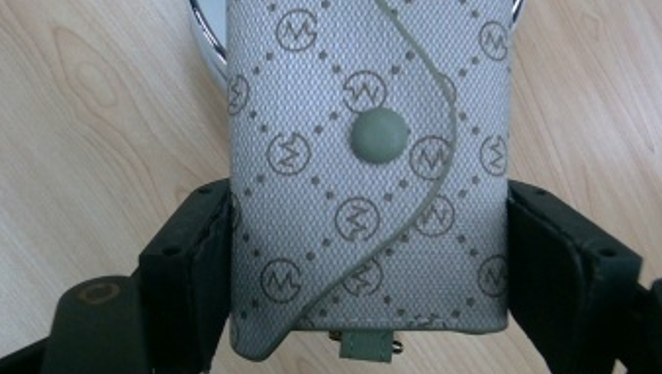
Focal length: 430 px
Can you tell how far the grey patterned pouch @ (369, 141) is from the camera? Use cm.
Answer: 7.5 cm
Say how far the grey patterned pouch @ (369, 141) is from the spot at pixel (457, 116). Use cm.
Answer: 1.7 cm
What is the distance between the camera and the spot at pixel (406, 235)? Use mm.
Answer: 79 mm
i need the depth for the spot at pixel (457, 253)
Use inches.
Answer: 3.1 in
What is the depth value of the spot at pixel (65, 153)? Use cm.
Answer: 20.9 cm
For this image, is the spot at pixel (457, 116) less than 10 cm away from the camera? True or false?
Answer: True
